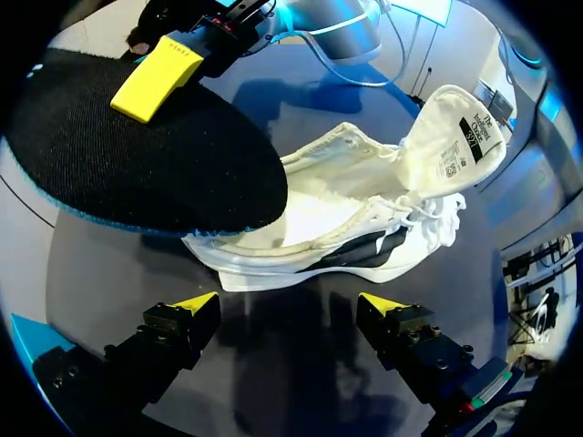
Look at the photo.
Depth estimate for point [338, 210], please. Roughly is fine.
19 centimetres.
Measure point [396, 109] to the shoe located at [365, 209], straight line. Roughly is fine.
That's roughly 41 centimetres.
I'd like to know which is nearer the camera: the shoe located at [365, 209] or point [286, 257].
The closer one is the shoe located at [365, 209].
For this image, determine the depth of point [191, 153]. Roughly is fine.
I'd estimate 7 centimetres.
Which lies at the greater depth: point [250, 365] or point [396, 109]?
I'd go with point [396, 109].
Can you measure point [338, 210] to point [145, 174]? Roughly is fine.
That's roughly 17 centimetres.
Looking at this photo, would you say point [348, 173] is nearer to the camera than point [145, 174]?
No.
What's the distance between point [286, 257] and point [250, 365]? Roughly is fine.
Close to 13 centimetres.
